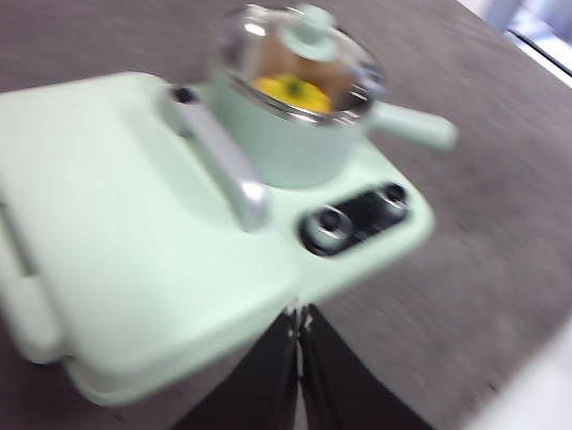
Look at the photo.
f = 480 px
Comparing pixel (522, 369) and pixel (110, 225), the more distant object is pixel (522, 369).
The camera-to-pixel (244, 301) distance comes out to 32.6 cm.
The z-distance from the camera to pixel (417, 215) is 46.6 cm.
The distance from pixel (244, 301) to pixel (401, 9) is 76.0 cm.
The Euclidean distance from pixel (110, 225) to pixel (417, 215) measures 28.1 cm.
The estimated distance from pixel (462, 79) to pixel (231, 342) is 63.9 cm.
